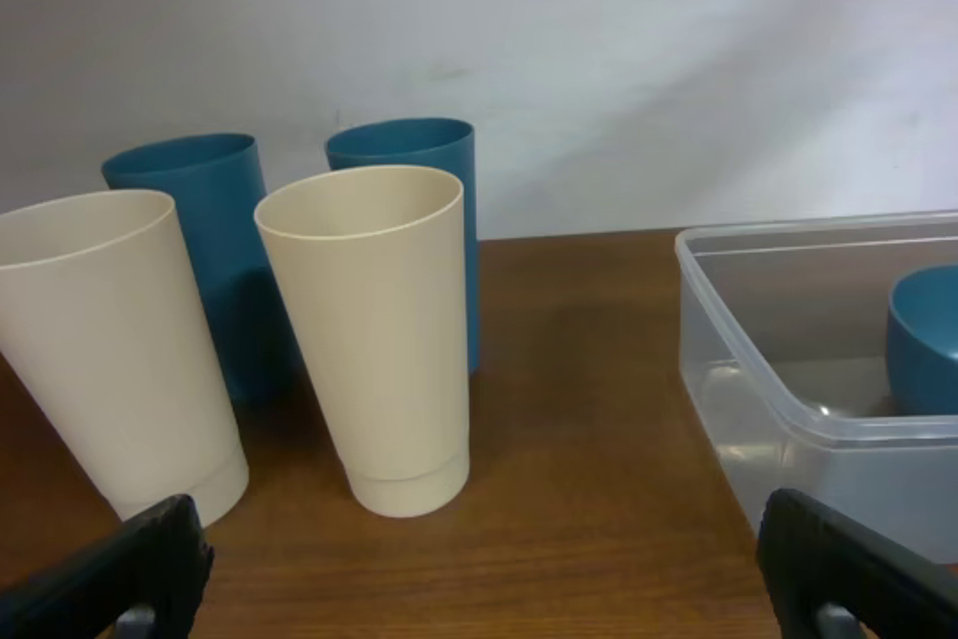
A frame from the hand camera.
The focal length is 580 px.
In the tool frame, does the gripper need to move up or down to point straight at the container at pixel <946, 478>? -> Down
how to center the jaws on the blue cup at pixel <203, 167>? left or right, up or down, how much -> 16.0 cm left / 0.6 cm up
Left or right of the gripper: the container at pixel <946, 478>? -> Right
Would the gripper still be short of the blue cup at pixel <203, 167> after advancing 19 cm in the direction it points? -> Yep
